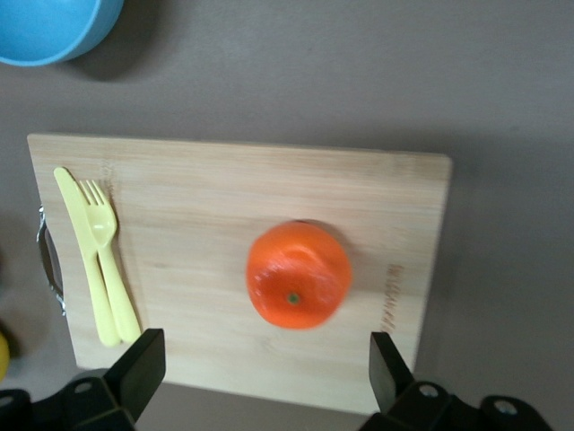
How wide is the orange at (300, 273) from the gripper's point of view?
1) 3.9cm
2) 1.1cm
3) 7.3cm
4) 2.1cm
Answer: 3
